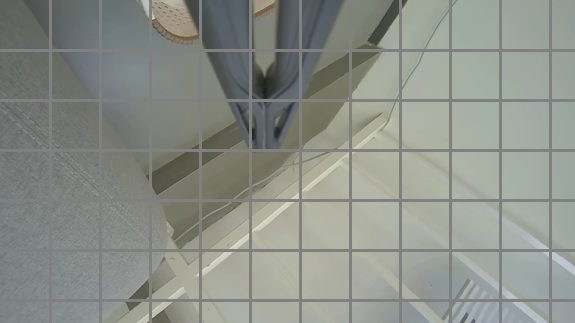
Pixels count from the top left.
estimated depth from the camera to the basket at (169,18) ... 398 mm.
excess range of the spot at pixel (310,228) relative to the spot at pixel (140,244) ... 683 mm.
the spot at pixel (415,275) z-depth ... 892 mm.
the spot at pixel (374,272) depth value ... 914 mm.
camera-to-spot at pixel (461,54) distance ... 886 mm.
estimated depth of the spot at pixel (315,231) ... 997 mm.
